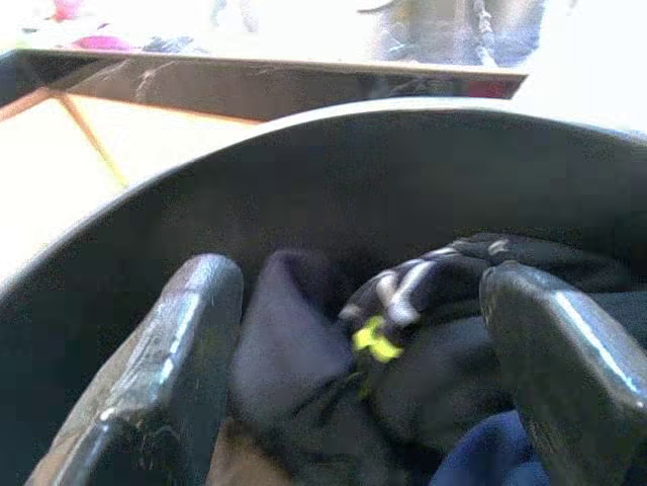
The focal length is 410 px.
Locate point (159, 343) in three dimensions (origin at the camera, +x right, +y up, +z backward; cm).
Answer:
(-2.6, -1.5, -6.3)

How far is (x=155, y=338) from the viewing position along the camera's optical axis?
0.064 meters

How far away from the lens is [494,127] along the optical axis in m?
0.178

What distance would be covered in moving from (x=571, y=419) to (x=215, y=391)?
0.061 metres

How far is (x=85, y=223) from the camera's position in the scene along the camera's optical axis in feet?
0.560

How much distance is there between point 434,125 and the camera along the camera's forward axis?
18.5 centimetres

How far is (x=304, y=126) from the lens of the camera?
0.613 ft

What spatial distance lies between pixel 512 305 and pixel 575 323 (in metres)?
0.019

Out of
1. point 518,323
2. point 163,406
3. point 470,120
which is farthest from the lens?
point 470,120

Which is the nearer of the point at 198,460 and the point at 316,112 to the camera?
the point at 198,460

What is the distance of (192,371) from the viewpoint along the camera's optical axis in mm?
64

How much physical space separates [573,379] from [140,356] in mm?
67

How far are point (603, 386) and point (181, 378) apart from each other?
0.062m

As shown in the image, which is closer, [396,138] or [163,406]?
[163,406]

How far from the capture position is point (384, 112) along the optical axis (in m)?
0.184

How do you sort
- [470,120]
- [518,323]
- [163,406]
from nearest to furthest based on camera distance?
1. [163,406]
2. [518,323]
3. [470,120]

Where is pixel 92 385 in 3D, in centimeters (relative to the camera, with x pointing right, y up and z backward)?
(-3.5, -2.1, -6.1)

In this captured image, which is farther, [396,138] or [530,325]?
[396,138]

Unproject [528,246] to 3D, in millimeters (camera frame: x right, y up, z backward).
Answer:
(89, -2, -183)

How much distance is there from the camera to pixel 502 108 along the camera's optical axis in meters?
0.174

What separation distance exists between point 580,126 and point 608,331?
0.427 ft

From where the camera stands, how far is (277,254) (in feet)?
0.718

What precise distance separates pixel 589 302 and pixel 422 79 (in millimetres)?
383
